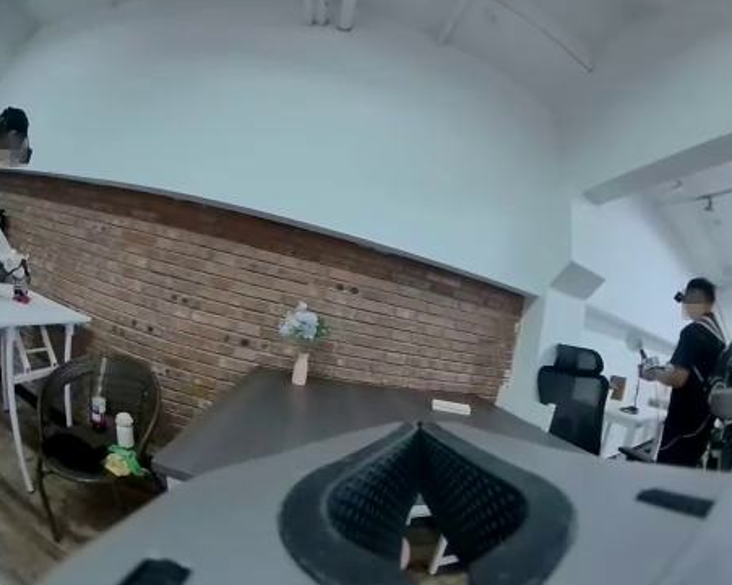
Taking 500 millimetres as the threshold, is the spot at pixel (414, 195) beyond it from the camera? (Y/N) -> Y
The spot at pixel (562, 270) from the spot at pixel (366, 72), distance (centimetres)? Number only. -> 159.4
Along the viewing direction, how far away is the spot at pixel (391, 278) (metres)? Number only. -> 1.246
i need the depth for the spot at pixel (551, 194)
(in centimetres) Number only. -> 125.0
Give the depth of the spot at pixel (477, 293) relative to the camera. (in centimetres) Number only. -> 131.4
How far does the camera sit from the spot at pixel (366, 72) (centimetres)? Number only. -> 114.2
